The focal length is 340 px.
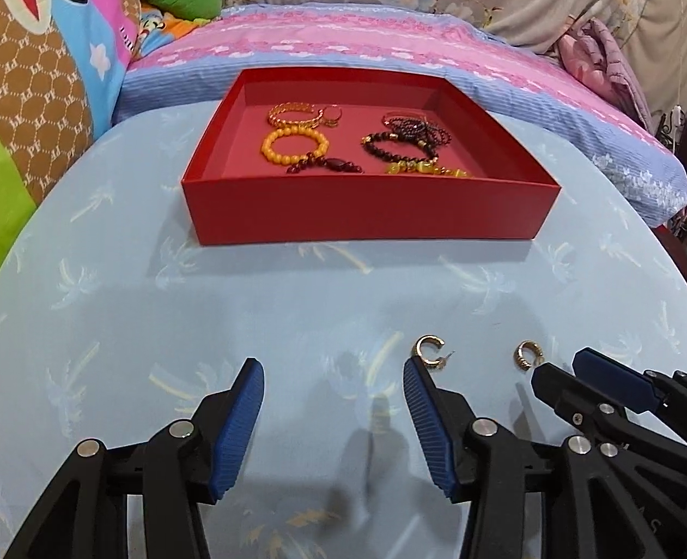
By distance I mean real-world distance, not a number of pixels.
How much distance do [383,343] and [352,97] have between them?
1.007 feet

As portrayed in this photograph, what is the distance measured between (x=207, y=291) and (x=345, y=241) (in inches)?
3.49

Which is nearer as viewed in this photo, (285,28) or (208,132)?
(208,132)

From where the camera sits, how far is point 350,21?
0.71 meters

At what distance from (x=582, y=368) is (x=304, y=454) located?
15.1cm

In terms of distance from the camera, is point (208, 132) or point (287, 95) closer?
point (208, 132)

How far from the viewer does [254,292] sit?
0.18 meters

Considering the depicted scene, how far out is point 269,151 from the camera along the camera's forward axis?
265 mm

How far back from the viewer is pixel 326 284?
18.6 cm

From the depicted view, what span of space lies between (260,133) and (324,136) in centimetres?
6.3

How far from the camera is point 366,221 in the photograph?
0.644ft

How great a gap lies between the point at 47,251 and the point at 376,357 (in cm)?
25.2

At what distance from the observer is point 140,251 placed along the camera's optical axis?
0.19 meters

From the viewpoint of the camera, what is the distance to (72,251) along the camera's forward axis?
185 mm

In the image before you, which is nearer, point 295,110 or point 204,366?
point 204,366

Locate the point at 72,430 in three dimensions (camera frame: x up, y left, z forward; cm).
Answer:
(-7.6, 13.4, 11.3)

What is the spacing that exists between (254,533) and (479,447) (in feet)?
0.32

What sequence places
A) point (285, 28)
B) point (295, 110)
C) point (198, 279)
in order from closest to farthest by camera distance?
point (198, 279) < point (295, 110) < point (285, 28)

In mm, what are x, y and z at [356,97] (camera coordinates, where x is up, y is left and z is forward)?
(213, -16, 352)

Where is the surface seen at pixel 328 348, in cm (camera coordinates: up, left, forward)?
(-3.4, 0.7, 16.2)

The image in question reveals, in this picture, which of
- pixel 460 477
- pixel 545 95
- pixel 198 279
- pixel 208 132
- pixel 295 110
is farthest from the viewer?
pixel 545 95

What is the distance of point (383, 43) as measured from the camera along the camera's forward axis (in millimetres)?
520

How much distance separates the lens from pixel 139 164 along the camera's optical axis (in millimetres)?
260
